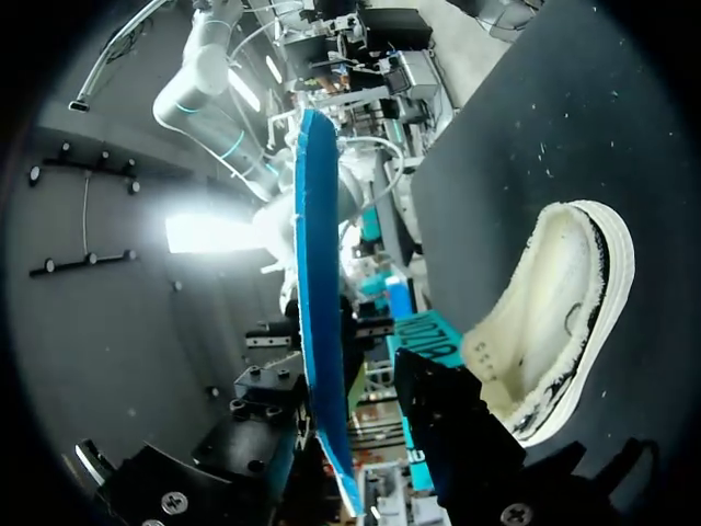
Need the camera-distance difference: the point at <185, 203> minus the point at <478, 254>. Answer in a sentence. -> In this image, the point at <185, 203> is behind the point at <478, 254> by roughly 186.2 cm.
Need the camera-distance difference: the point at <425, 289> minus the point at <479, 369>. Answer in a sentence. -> In this image, the point at <425, 289> is behind the point at <479, 369> by roughly 120.2 cm.
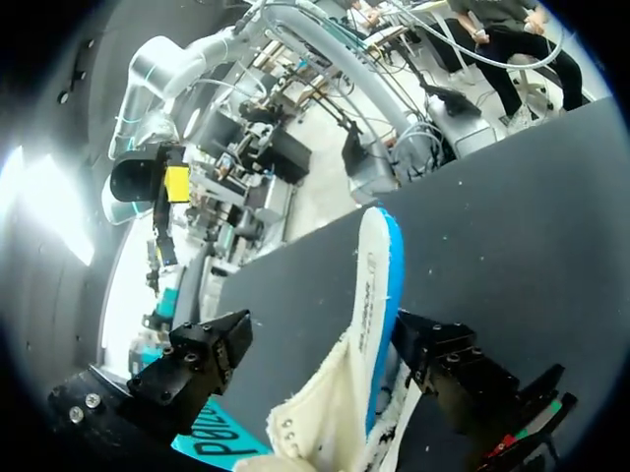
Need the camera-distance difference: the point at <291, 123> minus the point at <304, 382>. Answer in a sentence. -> In this image, the point at <291, 123> is behind the point at <304, 382> by roughly 345.7 cm.
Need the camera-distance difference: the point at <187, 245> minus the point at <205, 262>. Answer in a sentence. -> In this image, the point at <187, 245> is behind the point at <205, 262> by roughly 264.4 cm.
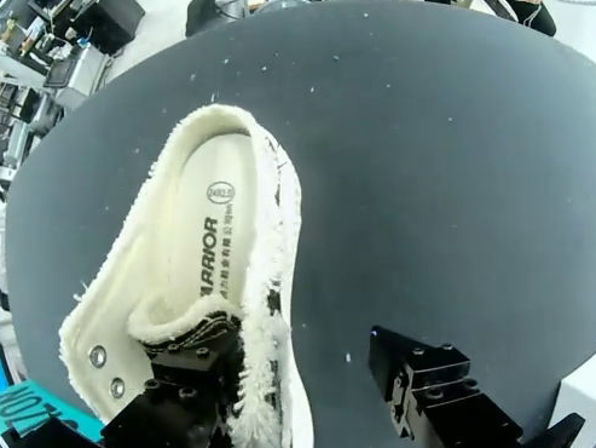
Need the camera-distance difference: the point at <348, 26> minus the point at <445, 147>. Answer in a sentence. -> In this image, the point at <348, 26> is behind the point at <445, 147> by roughly 2.1 cm.
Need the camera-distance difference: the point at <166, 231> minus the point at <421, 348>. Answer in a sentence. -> In this image, the point at <166, 231> is behind the point at <421, 348> by roughly 3.0 cm.
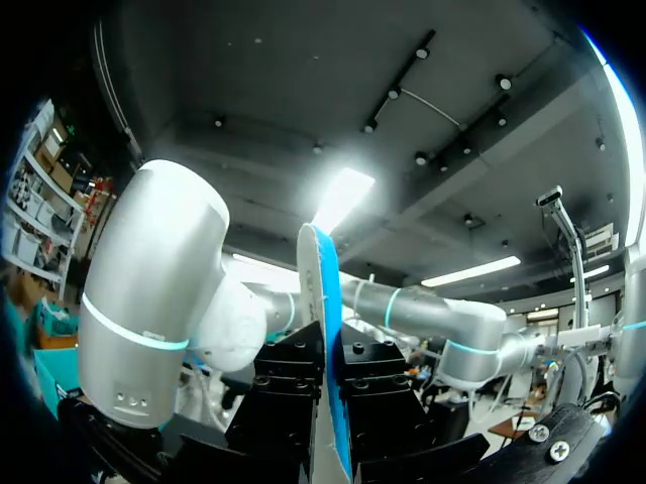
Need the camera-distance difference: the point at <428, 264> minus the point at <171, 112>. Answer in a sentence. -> In this image, the point at <428, 264> is behind the point at <171, 112> by roughly 208.5 cm.
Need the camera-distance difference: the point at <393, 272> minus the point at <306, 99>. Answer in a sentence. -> In this image, the point at <393, 272> is behind the point at <306, 99> by roughly 307.4 cm.
